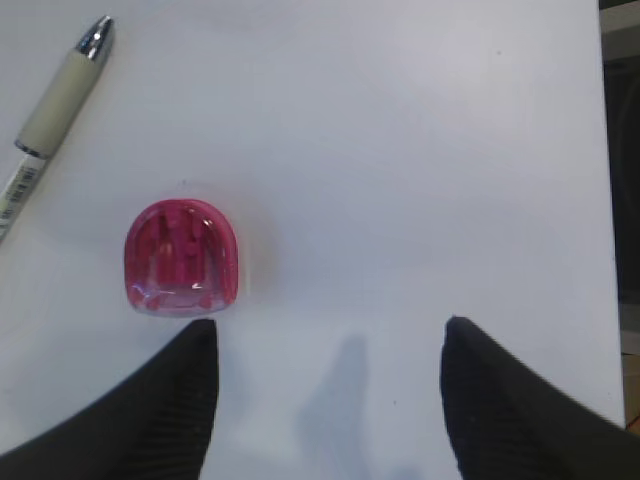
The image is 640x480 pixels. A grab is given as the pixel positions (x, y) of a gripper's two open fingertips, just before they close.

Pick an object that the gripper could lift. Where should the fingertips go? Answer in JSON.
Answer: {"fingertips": [[104, 253], [268, 254]]}

